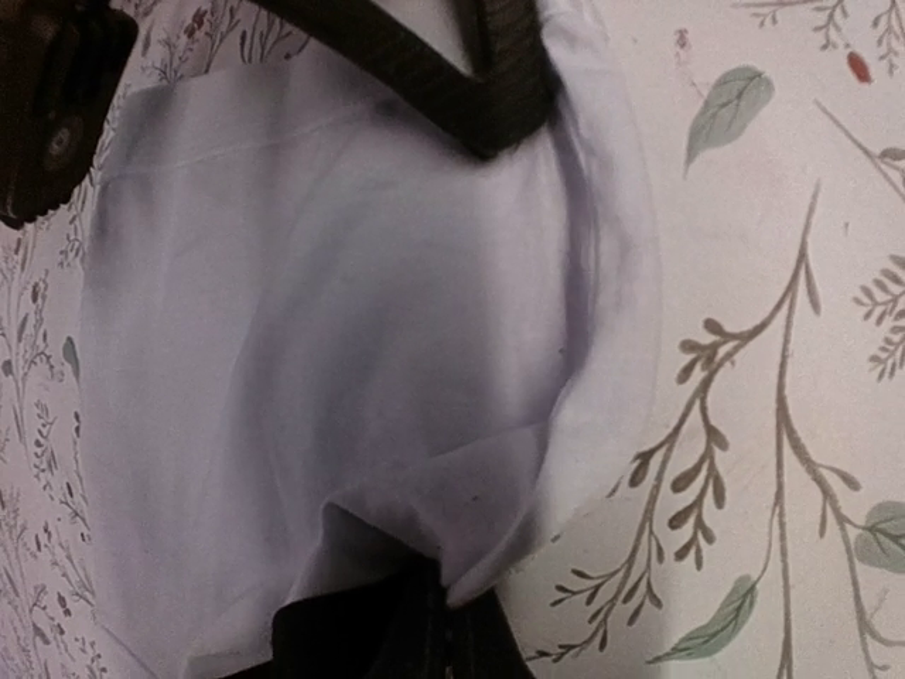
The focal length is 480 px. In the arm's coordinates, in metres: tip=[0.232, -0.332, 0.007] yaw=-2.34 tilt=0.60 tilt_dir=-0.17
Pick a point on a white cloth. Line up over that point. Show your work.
White cloth: pixel (369, 345)
Where the gripper would land: (456, 569)
Gap right in the image: about -0.019 m
Gap up in the image: about 0.050 m
Image right, in the arm's axes = (cos(yaw), sin(yaw)) = (cos(-2.34), sin(-2.34)) = (-0.696, -0.718)
Image up, in the arm's axes = (-sin(yaw), cos(yaw)) = (0.718, -0.696)
Move = gap right * image right + gap up * image up = -0.019 * (-0.696, -0.718) + 0.050 * (0.718, -0.696) = (0.049, -0.021) m
New position = tip + move = (0.232, -0.332) + (0.049, -0.021) = (0.281, -0.353) m
Distance to move = sqrt(0.049^2 + (-0.021)^2) = 0.053 m
Lined up to begin with (within 0.02 m)? 0.053 >= 0.02, so no
